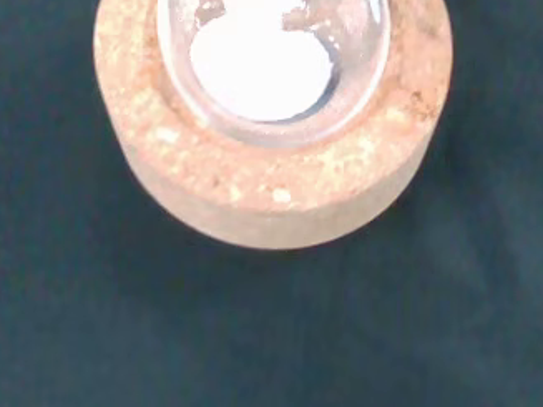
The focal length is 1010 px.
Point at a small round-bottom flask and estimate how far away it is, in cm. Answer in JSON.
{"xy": [274, 24], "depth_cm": 20.9}
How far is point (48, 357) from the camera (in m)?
0.229
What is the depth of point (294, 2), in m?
0.203
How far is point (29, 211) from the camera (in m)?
0.238
